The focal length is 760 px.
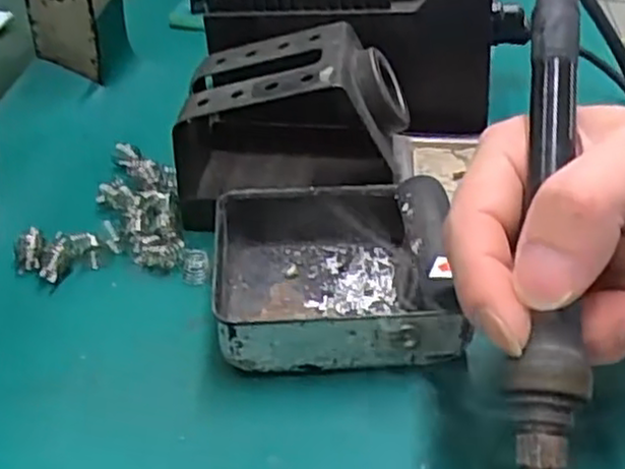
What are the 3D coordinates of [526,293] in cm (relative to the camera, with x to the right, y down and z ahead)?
(5.5, 1.5, 19.4)

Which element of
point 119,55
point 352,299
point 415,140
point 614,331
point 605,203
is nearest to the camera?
point 605,203

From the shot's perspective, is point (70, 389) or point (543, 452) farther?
point (70, 389)

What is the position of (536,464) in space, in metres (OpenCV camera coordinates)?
(0.055, 0.057, 0.188)

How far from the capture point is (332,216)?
0.320 m

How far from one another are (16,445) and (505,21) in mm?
317

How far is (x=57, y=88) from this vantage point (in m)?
0.430

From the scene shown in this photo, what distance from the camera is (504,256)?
8.07 inches

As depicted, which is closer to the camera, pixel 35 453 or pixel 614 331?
pixel 614 331

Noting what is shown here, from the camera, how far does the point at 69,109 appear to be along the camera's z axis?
0.415m

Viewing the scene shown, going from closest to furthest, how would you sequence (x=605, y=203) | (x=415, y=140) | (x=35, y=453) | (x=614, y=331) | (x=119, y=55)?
(x=605, y=203) → (x=614, y=331) → (x=35, y=453) → (x=415, y=140) → (x=119, y=55)

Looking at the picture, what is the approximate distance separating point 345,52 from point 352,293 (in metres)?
0.103

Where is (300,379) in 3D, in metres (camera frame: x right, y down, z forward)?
(-0.004, 0.051, 0.271)

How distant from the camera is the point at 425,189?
0.993ft

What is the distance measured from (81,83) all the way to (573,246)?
32.8 centimetres

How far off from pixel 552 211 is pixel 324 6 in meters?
0.211

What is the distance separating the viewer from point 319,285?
1.013 feet

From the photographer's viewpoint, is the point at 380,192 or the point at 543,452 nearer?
the point at 543,452

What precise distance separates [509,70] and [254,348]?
28.4 cm

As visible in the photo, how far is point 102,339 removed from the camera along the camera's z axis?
11.41 inches

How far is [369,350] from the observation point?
0.876ft

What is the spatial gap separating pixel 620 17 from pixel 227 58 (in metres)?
2.413

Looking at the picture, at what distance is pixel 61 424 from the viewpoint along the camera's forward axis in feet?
0.844
